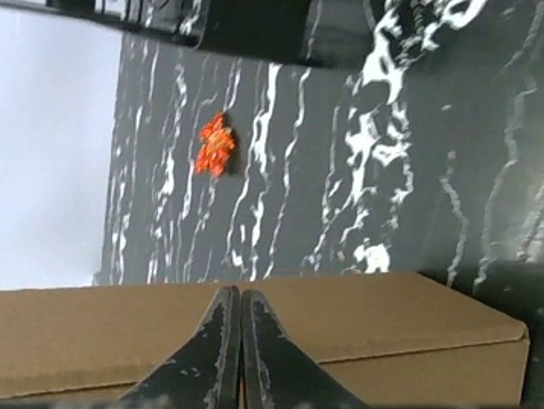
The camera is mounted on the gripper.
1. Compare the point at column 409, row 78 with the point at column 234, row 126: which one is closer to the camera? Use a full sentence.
Out of the point at column 409, row 78 and the point at column 234, row 126, closest to the camera is the point at column 409, row 78.
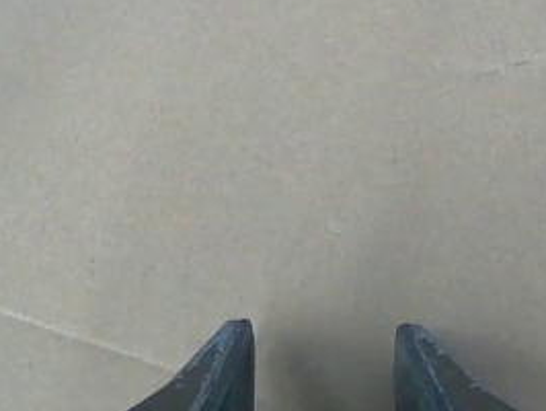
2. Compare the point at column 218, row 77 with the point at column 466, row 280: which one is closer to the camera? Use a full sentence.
Out of the point at column 218, row 77 and the point at column 466, row 280, closest to the camera is the point at column 466, row 280.
